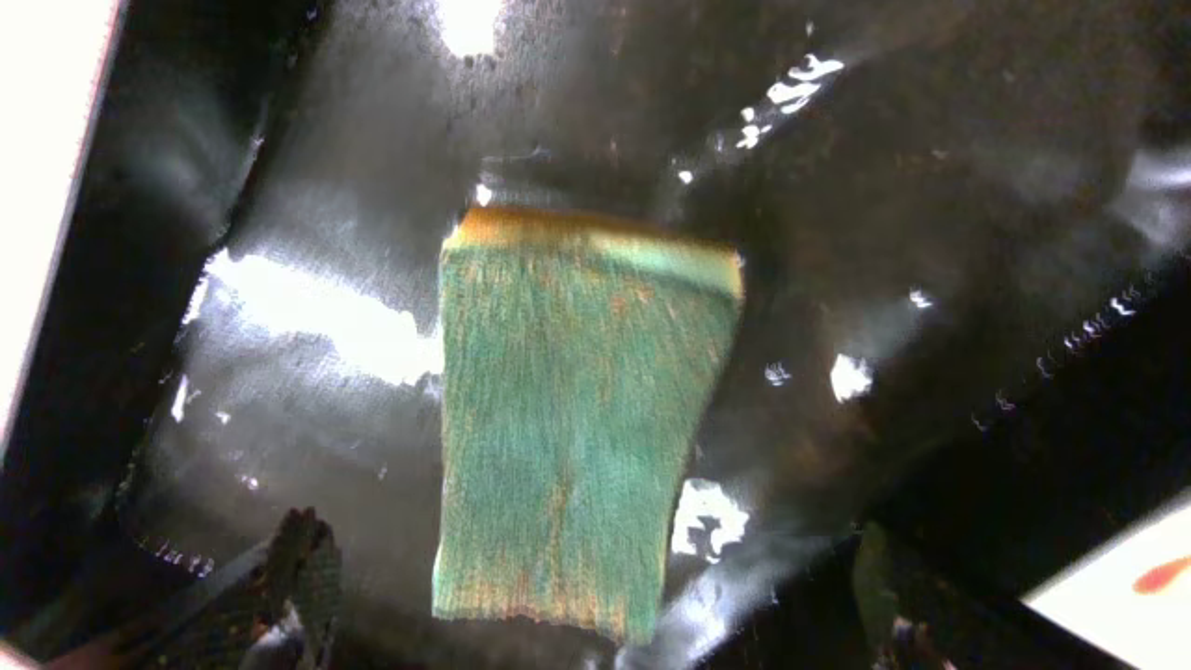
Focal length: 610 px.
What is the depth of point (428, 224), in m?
0.134
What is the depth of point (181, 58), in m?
0.098
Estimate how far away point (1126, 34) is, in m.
0.111
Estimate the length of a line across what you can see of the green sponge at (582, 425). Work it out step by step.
Real size ≈ 5.0 cm
Edge pixels: (443, 406), (692, 440)
Size in the image = √((692 - 443)² + (440 - 406)²) = 251 px
